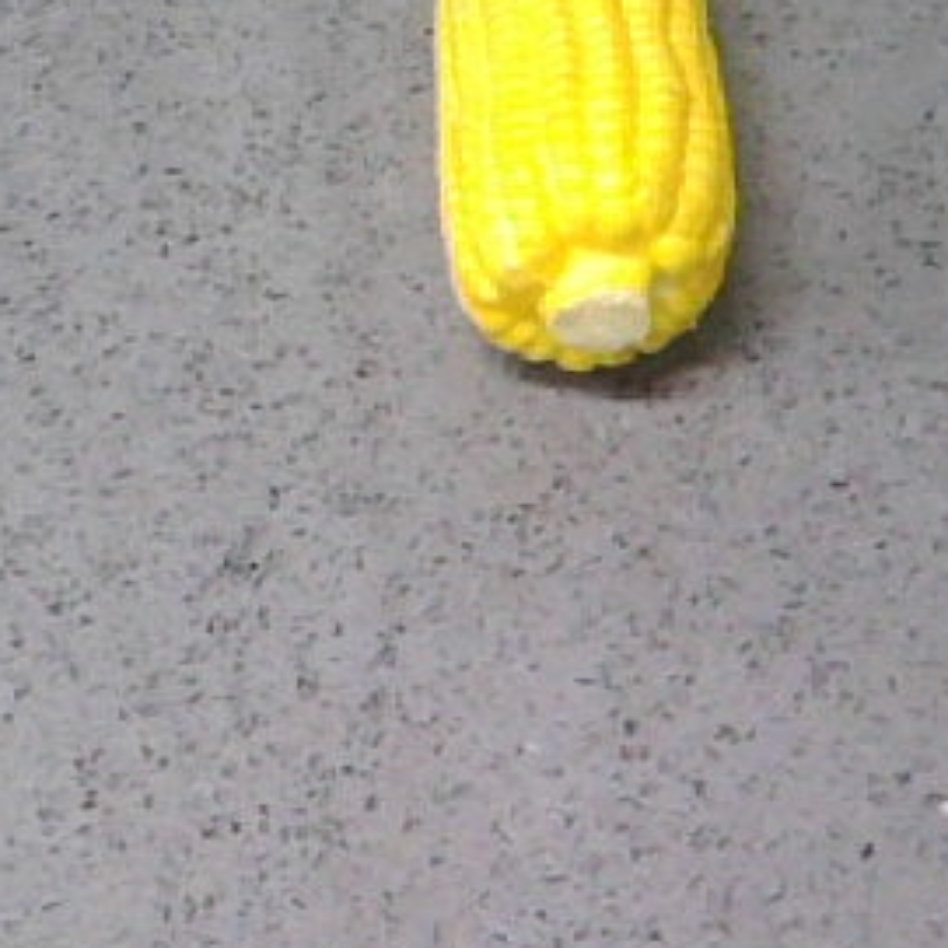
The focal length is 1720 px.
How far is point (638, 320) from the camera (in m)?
0.29
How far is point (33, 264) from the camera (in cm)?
33.0
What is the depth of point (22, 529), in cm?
29.8
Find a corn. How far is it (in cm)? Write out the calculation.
Pixel: (578, 85)
Edges: (439, 96), (722, 96)
Size in pixels = 722 − 439 = 283 px
Real size ≈ 5.0 cm
Distance from the camera = focal length × real size ÷ size in pixels = 1720 × 5.0 ÷ 283 = 30.4 cm
